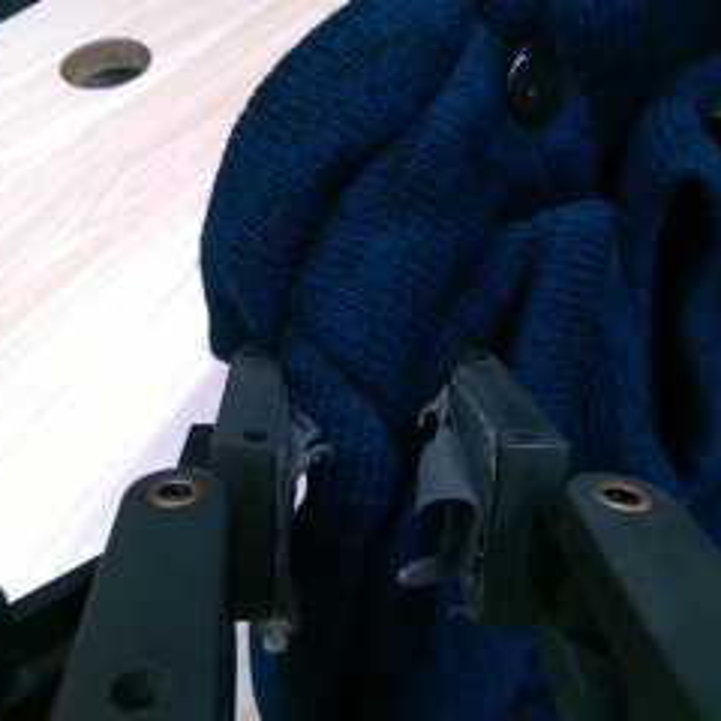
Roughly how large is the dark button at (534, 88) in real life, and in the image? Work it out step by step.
Physical span: about 1.4 cm
Opposite edges: (534, 43), (534, 127)
Span in the image = 127 - 43 = 84 px
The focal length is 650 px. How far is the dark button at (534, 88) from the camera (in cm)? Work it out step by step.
Distance from the camera = focal length * physical span / span in the image = 650 * 1.4 / 84 = 10.8 cm
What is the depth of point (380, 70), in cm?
8.4
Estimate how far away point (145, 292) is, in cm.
26.1
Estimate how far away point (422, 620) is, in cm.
9.0
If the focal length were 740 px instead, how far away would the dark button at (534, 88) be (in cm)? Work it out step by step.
Distance from the camera = focal length * physical span / span in the image = 740 * 1.4 / 84 = 12.3 cm
